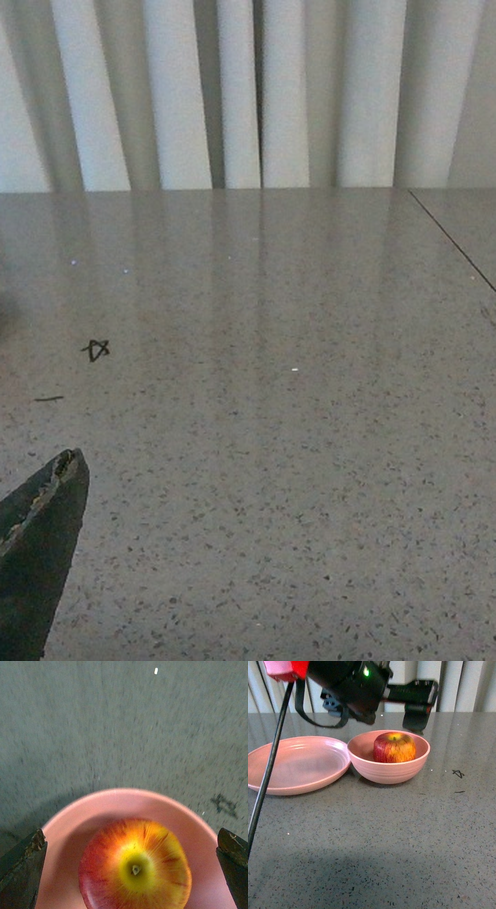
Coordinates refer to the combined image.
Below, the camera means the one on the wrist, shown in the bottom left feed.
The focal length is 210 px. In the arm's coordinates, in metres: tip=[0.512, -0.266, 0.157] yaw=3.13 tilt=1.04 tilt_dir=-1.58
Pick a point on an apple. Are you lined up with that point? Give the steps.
Apple: pixel (134, 867)
Going straight down, the gripper lands at: (123, 842)
Offset right in the image ≈ 0.006 m
Offset up in the image ≈ -0.014 m
Image right, in the arm's axes = (cos(yaw), sin(yaw)) = (cos(3.13), sin(3.13)) = (-1.000, 0.012)
Image up, in the arm's axes = (-sin(yaw), cos(yaw)) = (-0.012, -1.000)
Move = offset right × image right + offset up × image up = 0.006 × (-1.000, 0.012) + (-0.014) × (-0.012, -1.000) = (-0.006, 0.014) m
Target = tip + move = (0.512, -0.266) + (-0.006, 0.014) = (0.506, -0.252) m
Length of the move = √((-0.006)² + 0.014²) = 0.015 m
Lined up (within 0.02 m)? 0.015 < 0.02, so yes
